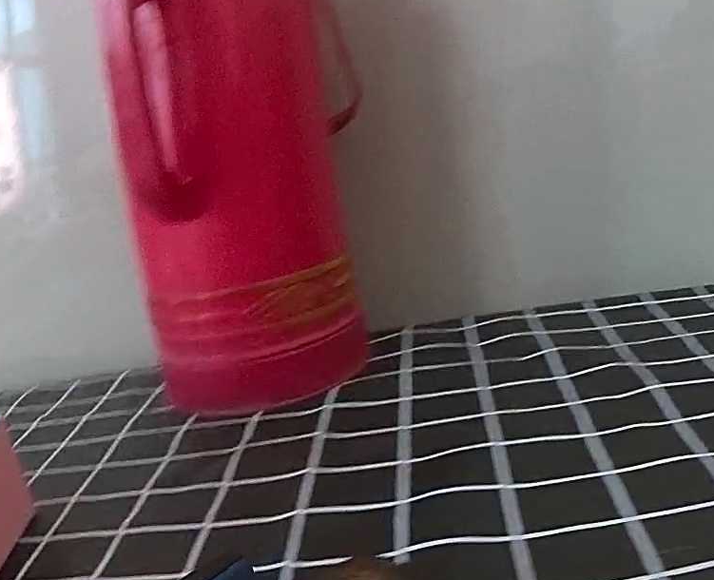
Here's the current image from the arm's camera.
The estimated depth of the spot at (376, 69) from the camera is twenty-one inches.
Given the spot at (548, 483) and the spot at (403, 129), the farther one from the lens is the spot at (403, 129).
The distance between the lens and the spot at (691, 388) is fourteen inches.
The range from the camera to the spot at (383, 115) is twenty-one inches.
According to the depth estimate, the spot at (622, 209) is twenty-one inches from the camera.
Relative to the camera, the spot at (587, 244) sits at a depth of twenty-one inches.
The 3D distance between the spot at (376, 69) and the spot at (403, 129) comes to two inches.
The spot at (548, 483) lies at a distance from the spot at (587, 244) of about twelve inches.
